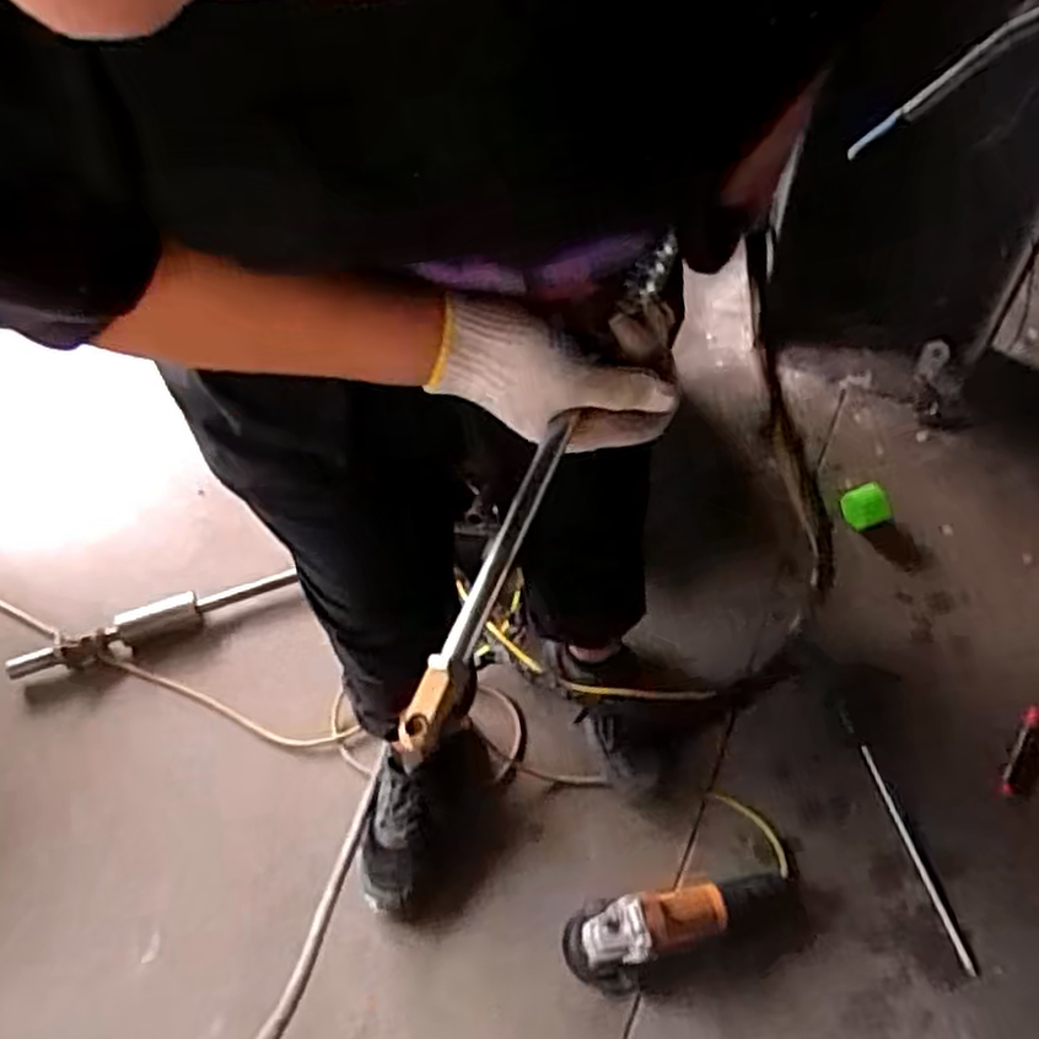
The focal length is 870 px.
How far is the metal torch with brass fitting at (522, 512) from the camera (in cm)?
51.5
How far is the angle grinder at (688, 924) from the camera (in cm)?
109.1
